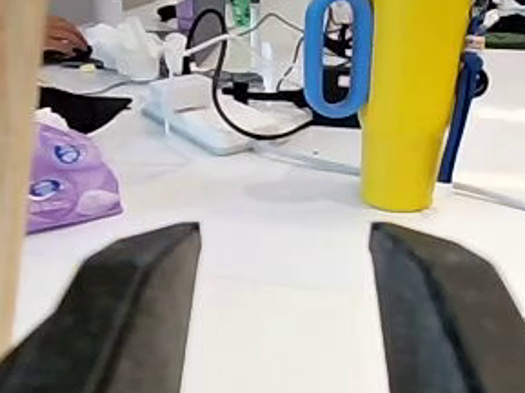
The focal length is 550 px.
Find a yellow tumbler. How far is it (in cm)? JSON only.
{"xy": [416, 64], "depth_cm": 40.1}
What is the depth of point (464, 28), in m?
0.405
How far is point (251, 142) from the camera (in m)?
0.548
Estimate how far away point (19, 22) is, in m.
0.084
